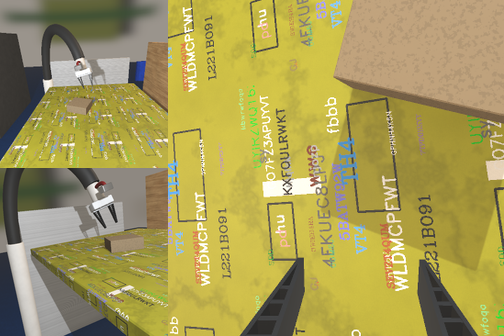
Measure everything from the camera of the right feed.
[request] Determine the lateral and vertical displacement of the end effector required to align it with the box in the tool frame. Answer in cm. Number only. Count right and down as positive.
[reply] [+5.0, -12.4]
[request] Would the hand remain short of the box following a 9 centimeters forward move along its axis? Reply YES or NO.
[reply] NO.
